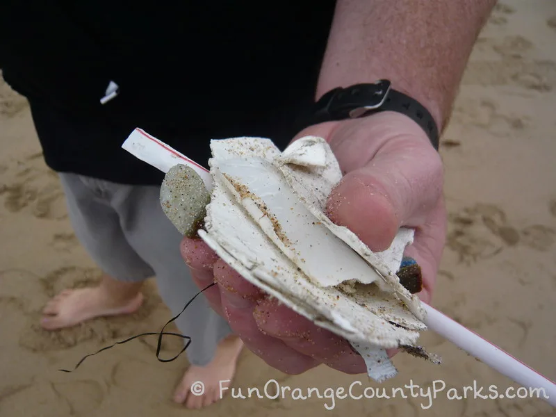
**Question:** Width of the black wristwatch located at x=372, y=105 please. [m] Just the number.
**Answer:** 0.019

**Question:** Quick question, how long is the watch buckle located at x=373, y=105 in m? Just the number.
**Answer:** 0.028

**Question:** how far away is the black wristwatch located at x=372, y=105 from the camera in this shot
[m] Just the number.
**Answer:** 0.273

**Question:** Depth of the white styrofoam fragment located at x=292, y=223 from the viewer in m? Just the number.
**Answer:** 0.220

**Question:** What's the spatial distance between the watch buckle located at x=373, y=105 and the white plastic straw located at x=161, y=154 in m? Just the number.
**Answer:** 0.117

